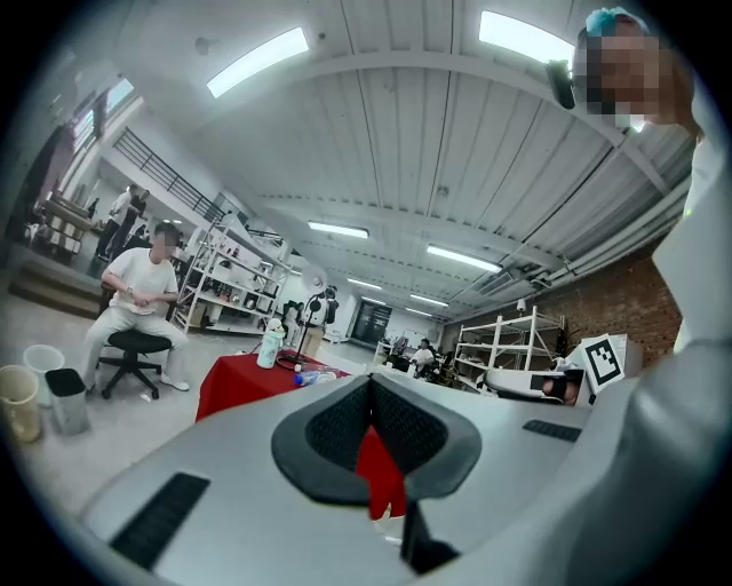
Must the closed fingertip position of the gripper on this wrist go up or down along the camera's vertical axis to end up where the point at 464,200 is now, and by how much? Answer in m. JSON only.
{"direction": "up", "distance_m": 1.164}

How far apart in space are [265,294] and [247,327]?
883 mm

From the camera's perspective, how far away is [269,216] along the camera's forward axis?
11.584ft

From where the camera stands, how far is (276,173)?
2310mm

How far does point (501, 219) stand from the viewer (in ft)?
6.058

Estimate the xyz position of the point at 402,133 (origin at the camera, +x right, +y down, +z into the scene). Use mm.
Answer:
(333, -1523, 1319)

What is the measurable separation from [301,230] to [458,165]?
383.6 cm

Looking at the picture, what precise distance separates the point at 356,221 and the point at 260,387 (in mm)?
3065

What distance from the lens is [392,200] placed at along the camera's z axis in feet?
7.613

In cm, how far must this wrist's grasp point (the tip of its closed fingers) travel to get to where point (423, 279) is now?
497.5

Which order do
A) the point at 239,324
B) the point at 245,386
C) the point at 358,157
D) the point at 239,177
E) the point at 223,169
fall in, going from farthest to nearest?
the point at 239,324 → the point at 239,177 → the point at 223,169 → the point at 358,157 → the point at 245,386

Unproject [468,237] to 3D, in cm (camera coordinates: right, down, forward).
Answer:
(144.3, -75.1, 221.7)

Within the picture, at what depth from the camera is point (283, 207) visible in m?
2.942

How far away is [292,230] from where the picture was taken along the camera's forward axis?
170.54 inches

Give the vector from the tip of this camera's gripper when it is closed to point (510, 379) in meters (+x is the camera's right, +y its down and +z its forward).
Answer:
(0.165, 0.055, 0.049)

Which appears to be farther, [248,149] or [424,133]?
[248,149]

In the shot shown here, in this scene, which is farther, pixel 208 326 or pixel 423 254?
pixel 423 254

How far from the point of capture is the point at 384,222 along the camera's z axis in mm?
2527

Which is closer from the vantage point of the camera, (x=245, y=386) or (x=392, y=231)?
(x=245, y=386)

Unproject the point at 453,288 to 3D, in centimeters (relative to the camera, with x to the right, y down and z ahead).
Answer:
(242.6, -2.1, 458.5)

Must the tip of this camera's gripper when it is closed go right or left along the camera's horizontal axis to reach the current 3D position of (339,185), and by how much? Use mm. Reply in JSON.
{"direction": "left", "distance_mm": 432}

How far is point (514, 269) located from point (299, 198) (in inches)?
161.70

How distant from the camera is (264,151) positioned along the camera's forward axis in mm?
1876

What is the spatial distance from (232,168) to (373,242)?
3.184 metres

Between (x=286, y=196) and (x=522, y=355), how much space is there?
5.356m

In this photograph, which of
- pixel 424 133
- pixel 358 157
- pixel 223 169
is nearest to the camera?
pixel 424 133

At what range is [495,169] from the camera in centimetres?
129.2
